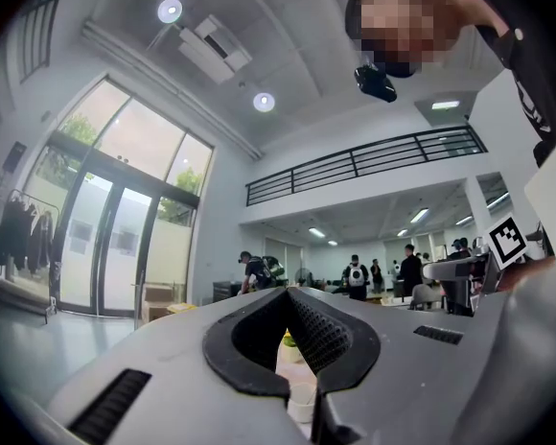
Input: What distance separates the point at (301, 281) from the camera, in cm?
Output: Somewhere near 431.0 cm.
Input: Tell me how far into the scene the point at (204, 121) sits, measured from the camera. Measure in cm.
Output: The point at (204, 121) sits about 312.4 cm away.
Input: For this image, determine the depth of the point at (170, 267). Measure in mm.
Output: Somewhere near 2499 mm.
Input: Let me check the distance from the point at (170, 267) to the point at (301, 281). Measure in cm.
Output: The distance is about 353.5 cm.
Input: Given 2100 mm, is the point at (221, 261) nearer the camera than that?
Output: no
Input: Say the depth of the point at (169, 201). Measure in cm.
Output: 267.1 cm.
